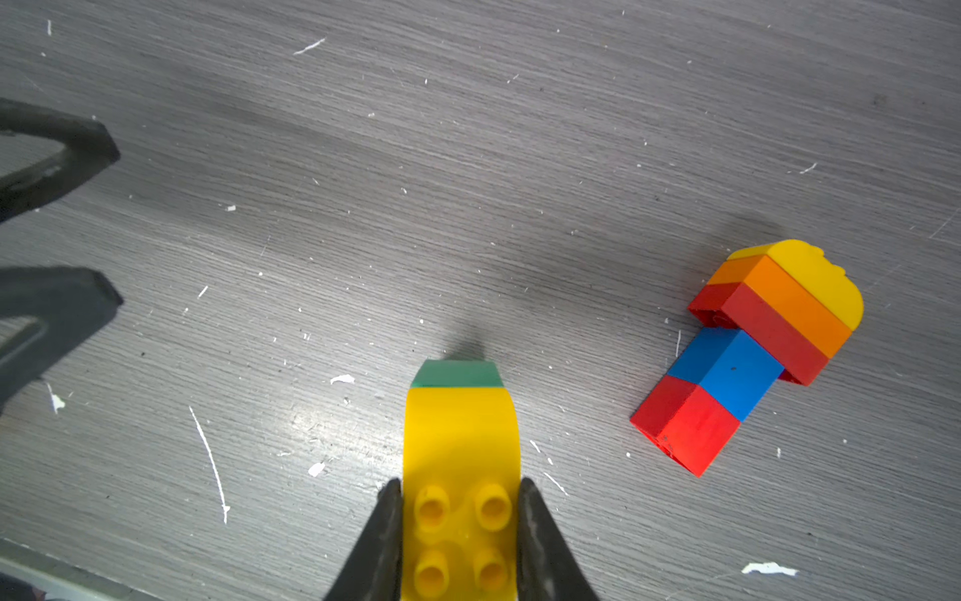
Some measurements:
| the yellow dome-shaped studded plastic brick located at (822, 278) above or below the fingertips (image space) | above |
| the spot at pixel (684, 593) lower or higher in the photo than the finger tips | lower |
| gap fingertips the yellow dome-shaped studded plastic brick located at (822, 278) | 8.7in |
